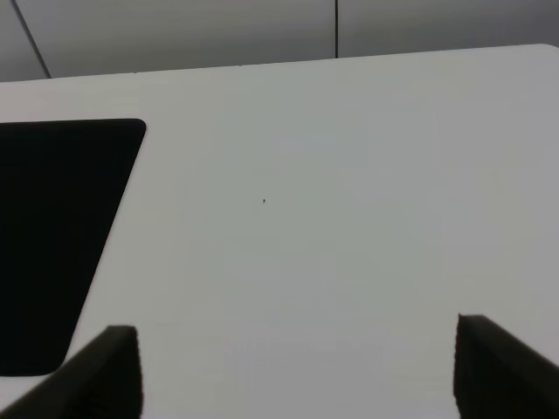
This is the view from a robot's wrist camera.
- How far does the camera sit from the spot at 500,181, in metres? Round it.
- approx. 0.50 metres
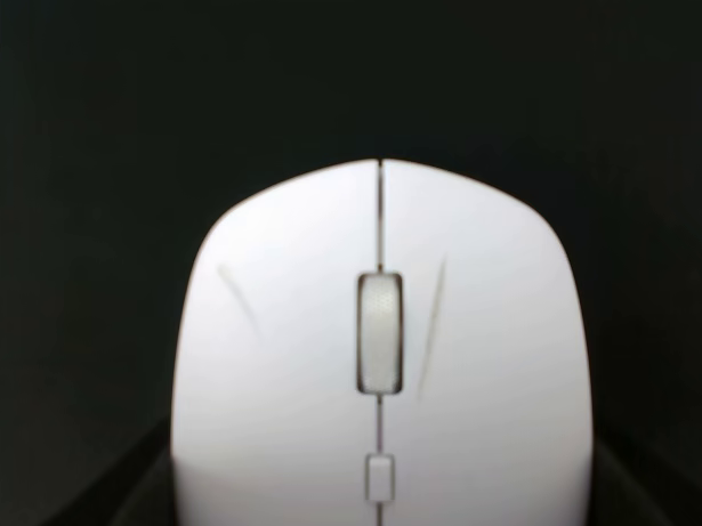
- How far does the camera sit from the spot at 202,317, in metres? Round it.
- approx. 0.11 metres
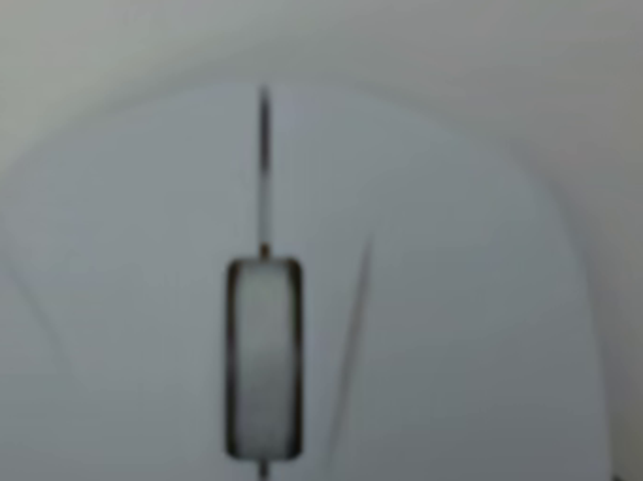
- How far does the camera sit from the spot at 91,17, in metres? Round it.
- approx. 0.12 metres
